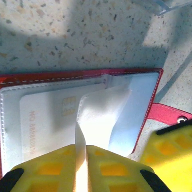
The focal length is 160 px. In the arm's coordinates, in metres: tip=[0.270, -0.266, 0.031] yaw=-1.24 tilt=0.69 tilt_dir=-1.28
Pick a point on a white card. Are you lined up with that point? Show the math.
White card: pixel (43, 124)
Going straight down, the gripper lands at: (69, 140)
Gap right in the picture ≈ -0.016 m
Gap up in the picture ≈ 0.022 m
Picture right, in the arm's axes = (cos(yaw), sin(yaw)) = (cos(-1.24), sin(-1.24)) = (0.325, -0.946)
Picture up, in the arm's axes = (-sin(yaw), cos(yaw)) = (0.946, 0.325)
Move = gap right × picture right + gap up × picture up = -0.016 × (0.325, -0.946) + 0.022 × (0.946, 0.325) = (0.016, 0.022) m
Goal = tip + move = (0.270, -0.266) + (0.016, 0.022) = (0.286, -0.244) m
Length of the move = √(0.016² + 0.022²) = 0.027 m
Lined up (within 0.02 m)? 0.027 ≥ 0.02, so no
